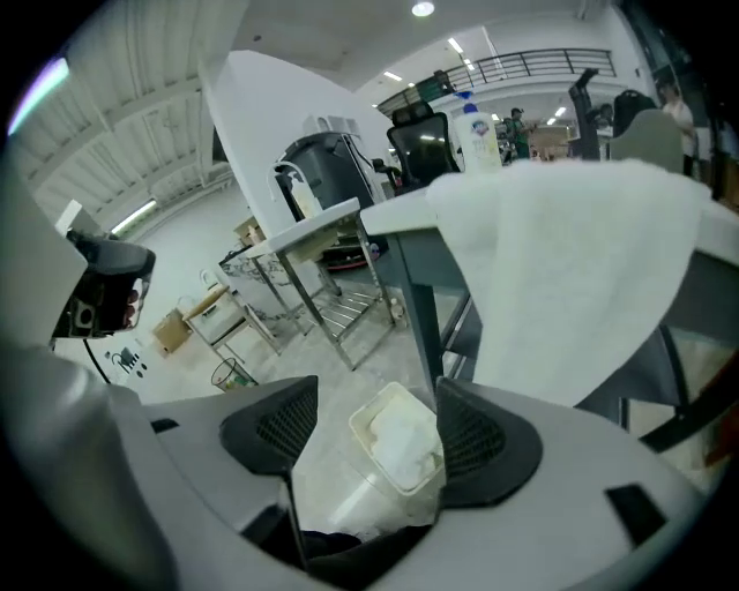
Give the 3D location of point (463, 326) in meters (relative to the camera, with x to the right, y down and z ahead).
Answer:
(0.254, 0.091, 0.444)

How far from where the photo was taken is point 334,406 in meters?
0.81

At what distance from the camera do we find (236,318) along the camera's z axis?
1122mm

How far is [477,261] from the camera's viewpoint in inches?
5.83

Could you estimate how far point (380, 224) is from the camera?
0.20 m

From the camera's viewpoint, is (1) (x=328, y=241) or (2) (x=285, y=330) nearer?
(1) (x=328, y=241)

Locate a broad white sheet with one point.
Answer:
[567, 277]

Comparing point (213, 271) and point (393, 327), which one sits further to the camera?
point (213, 271)

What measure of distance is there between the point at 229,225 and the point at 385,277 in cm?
461.2

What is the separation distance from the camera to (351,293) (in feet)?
4.28

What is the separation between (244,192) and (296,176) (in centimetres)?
70.1

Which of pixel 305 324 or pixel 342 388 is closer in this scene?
pixel 342 388

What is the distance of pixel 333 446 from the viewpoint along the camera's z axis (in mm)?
635

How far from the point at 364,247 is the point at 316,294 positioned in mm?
716

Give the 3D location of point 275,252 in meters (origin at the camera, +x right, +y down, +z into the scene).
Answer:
(-0.345, -0.147, 0.566)

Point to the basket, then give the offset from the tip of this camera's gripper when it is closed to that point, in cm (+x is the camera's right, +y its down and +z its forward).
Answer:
(374,402), offset (1.8, 40.3, 55.0)

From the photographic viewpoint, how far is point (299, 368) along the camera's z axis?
3.643 feet

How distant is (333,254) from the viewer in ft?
4.63

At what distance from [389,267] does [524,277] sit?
112.6 cm
